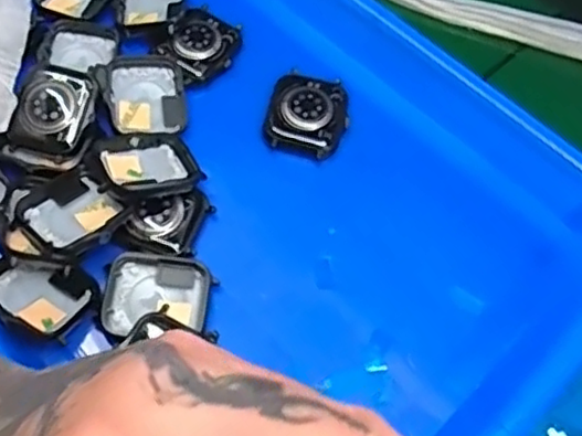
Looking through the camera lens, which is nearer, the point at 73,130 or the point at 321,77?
the point at 73,130

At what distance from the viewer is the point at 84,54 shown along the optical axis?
0.359 meters

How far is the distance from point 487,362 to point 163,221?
0.148m

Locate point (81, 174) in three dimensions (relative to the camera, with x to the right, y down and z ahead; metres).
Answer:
(-0.095, -0.019, 0.321)

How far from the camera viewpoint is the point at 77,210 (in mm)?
315

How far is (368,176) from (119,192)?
121mm

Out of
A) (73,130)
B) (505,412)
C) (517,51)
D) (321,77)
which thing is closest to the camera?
(505,412)

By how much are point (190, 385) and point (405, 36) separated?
0.249m

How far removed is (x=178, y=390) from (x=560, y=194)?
0.796ft

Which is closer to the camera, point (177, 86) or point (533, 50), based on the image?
point (177, 86)

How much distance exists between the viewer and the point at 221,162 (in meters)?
0.342

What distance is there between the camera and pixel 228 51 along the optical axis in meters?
0.366

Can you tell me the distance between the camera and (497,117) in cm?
35.5

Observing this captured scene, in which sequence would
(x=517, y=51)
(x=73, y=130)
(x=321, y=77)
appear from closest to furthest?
(x=73, y=130)
(x=321, y=77)
(x=517, y=51)

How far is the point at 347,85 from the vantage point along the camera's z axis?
0.364 metres

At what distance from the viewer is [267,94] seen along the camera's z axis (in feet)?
1.184

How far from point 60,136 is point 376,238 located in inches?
6.05

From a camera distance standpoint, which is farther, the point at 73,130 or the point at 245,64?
the point at 245,64

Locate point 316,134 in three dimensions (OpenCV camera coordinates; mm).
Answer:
(12, -40, 347)

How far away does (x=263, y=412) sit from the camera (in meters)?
0.155

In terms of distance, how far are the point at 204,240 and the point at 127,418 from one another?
17.6 cm

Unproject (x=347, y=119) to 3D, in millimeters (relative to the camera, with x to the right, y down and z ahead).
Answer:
(27, -49, 357)

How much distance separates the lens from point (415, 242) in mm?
346
